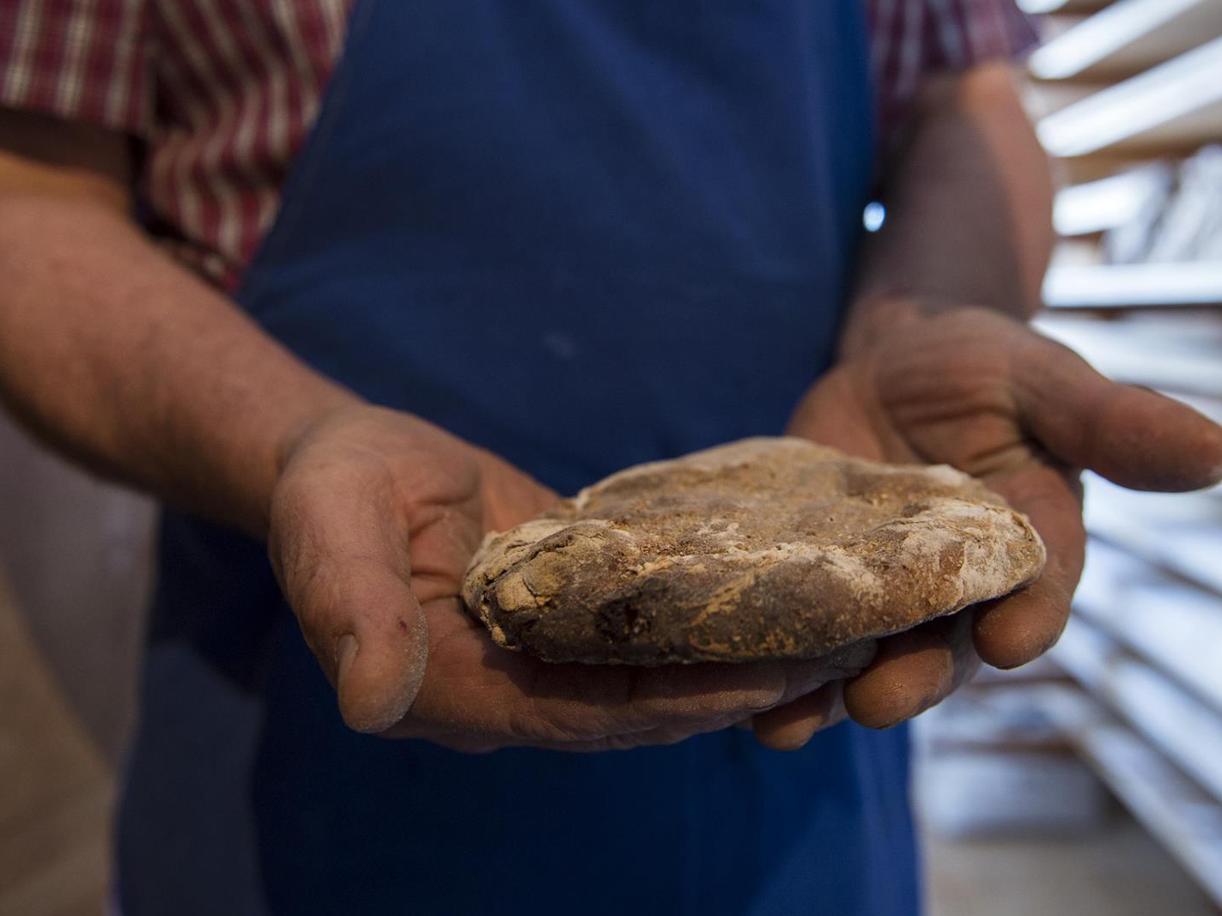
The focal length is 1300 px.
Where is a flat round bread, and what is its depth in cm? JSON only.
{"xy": [744, 558], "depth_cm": 36.7}
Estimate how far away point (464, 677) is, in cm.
37.6
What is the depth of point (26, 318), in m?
0.488
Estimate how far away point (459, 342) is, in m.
0.512
